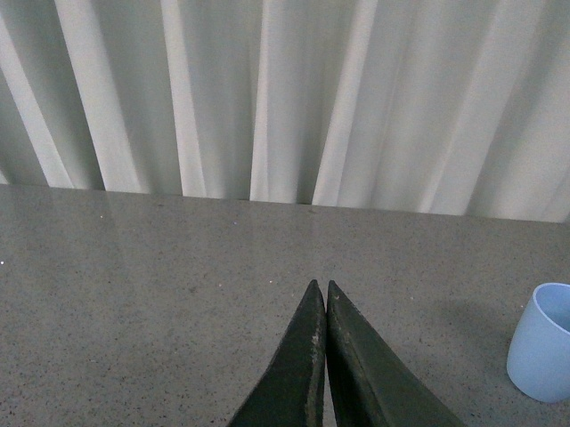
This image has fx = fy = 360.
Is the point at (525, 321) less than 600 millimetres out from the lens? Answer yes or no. yes
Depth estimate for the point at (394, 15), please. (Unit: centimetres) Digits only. 49.7
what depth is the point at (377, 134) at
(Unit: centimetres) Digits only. 60.1
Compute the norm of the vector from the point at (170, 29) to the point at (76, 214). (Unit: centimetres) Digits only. 36.3
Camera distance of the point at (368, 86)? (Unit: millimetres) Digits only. 551
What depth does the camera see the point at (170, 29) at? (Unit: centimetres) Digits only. 51.2
